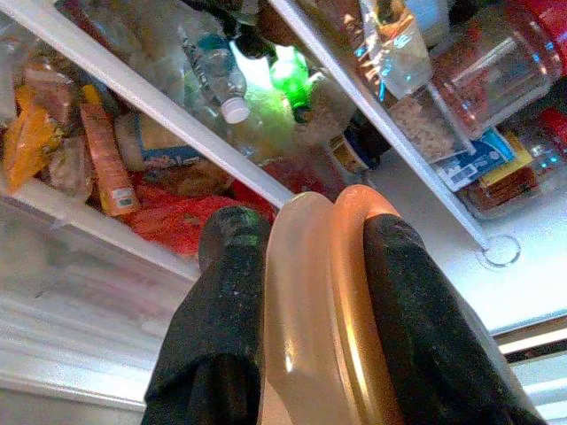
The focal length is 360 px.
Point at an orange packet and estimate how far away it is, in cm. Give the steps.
Pixel: (119, 199)
Edges: (85, 104), (123, 213)
Size in pixels = sqrt((123 - 85)^2 + (213 - 104)^2) = 115 px
Real size ≈ 14.2 cm
Distance = focal length * real size / size in pixels = 360 * 14.2 / 115 = 44.5 cm
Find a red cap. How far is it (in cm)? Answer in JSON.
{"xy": [552, 119], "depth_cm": 41.9}
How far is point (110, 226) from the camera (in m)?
0.478
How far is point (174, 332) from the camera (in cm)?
6.3
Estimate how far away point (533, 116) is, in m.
0.431
